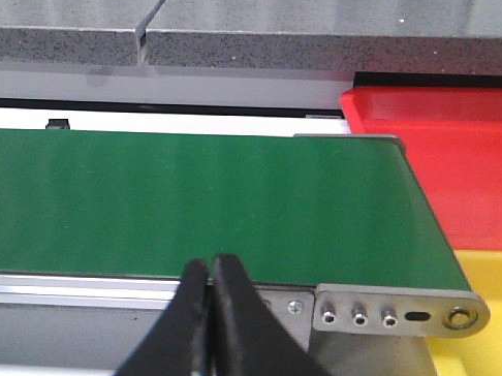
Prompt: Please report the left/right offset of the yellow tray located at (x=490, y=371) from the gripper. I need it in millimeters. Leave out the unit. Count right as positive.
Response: 152

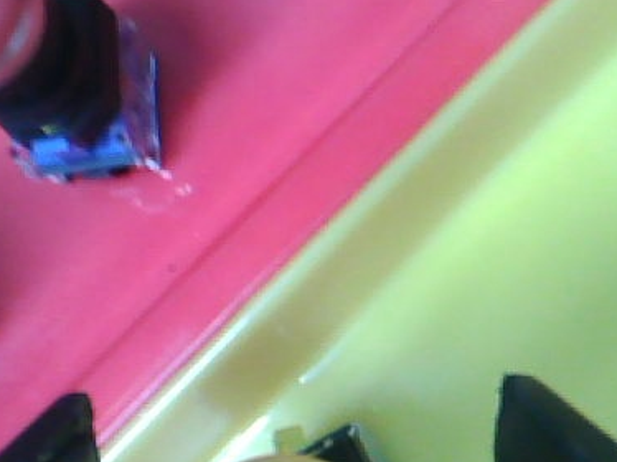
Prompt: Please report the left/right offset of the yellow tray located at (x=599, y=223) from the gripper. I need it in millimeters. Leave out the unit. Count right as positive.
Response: 70

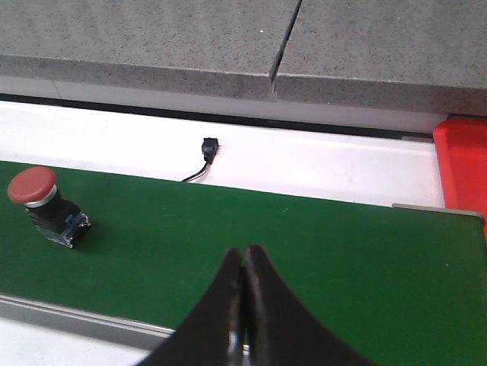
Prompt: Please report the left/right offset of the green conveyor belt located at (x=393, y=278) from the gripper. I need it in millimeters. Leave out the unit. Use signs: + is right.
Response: 118

